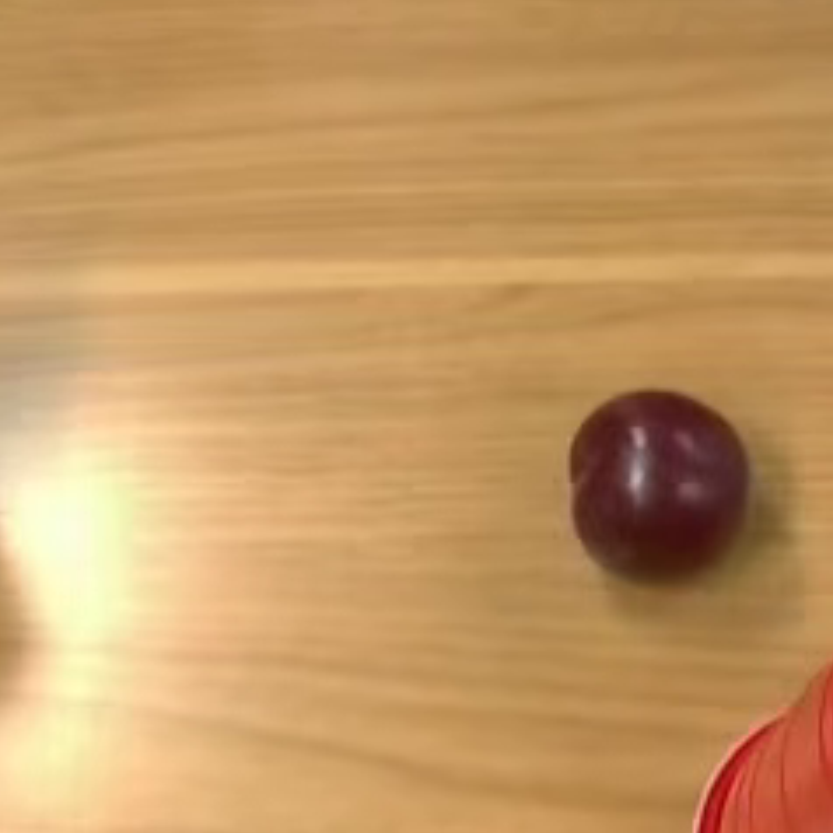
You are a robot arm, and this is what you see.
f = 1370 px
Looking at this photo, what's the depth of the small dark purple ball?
The small dark purple ball sits about 14.3 inches away.
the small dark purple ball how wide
Close to 1.9 inches.
